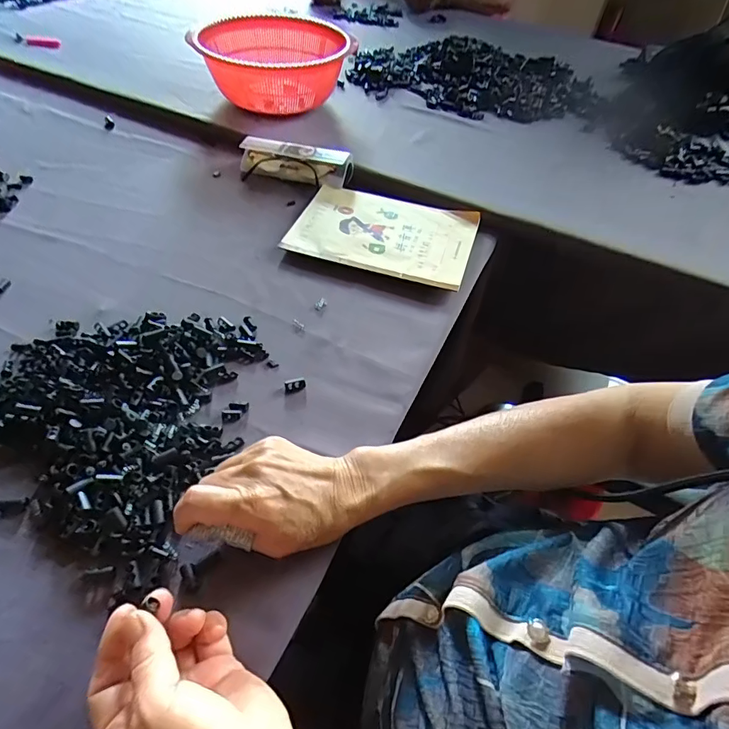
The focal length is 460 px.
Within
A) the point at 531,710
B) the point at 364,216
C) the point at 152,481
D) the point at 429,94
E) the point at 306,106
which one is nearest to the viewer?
the point at 531,710

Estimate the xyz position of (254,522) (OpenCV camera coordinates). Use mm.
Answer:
(-67, 97, 281)

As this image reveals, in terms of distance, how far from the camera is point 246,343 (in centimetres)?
43.6

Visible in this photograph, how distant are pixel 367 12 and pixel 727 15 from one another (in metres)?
1.640

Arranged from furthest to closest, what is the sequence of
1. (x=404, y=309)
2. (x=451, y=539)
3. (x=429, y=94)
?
(x=429, y=94) → (x=404, y=309) → (x=451, y=539)

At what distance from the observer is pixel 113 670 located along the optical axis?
0.810ft

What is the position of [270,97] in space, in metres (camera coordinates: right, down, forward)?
(-0.149, -0.423, 0.732)

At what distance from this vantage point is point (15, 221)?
551 millimetres

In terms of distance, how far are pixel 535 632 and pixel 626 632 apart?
0.179 ft

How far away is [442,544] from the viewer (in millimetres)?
423

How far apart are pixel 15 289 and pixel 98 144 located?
32.7 centimetres

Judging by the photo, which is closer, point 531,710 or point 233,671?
point 531,710

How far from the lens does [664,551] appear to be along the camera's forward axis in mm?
236

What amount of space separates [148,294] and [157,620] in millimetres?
330

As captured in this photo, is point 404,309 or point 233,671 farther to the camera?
point 404,309

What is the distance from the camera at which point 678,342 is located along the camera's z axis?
1.979ft

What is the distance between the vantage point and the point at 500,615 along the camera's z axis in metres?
0.279

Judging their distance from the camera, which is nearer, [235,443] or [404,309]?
[235,443]

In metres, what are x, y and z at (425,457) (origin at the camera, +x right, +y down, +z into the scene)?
(0.043, 0.066, 0.328)

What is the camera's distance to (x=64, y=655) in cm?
27.8

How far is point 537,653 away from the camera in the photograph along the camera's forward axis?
9.90 inches

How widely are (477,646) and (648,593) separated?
0.310 feet

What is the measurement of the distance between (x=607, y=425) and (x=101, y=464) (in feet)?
1.210
